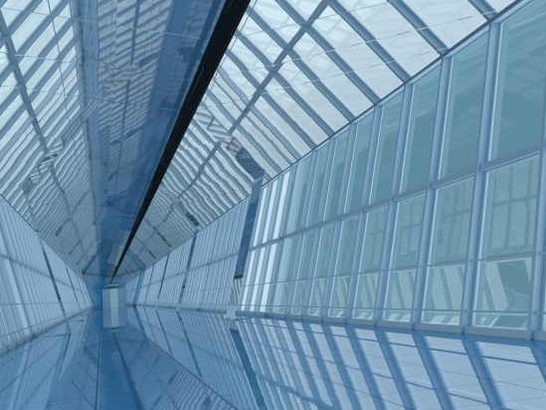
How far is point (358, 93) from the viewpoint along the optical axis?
16.5 m

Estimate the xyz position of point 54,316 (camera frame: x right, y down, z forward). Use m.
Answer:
(-6.32, 3.10, 25.45)

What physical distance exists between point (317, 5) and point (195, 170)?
12.7m

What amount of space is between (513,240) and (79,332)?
17431 millimetres

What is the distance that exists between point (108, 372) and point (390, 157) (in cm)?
2542

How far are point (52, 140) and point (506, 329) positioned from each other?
995 cm

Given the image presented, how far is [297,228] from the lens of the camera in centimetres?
4035

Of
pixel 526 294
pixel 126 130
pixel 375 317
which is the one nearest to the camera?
pixel 126 130

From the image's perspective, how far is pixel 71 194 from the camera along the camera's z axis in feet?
86.3

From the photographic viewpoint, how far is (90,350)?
16019mm

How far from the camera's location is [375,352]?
10.5 m

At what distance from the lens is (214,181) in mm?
25680

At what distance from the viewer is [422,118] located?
36025mm

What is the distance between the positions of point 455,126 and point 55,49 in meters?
27.5

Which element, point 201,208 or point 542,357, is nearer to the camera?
point 542,357

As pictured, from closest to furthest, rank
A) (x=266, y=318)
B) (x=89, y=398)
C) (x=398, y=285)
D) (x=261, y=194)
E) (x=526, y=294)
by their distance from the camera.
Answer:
(x=89, y=398)
(x=266, y=318)
(x=261, y=194)
(x=398, y=285)
(x=526, y=294)

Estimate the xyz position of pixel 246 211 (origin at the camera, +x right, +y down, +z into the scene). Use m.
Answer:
(-1.14, 0.18, 36.48)

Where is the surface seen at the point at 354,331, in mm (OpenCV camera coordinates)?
(1338, 2007, 15027)

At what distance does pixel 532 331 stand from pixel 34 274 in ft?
58.8

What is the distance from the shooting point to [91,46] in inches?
404

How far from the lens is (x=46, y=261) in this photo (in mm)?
25912

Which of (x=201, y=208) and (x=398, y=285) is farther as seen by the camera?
(x=201, y=208)

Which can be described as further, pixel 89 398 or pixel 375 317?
pixel 375 317
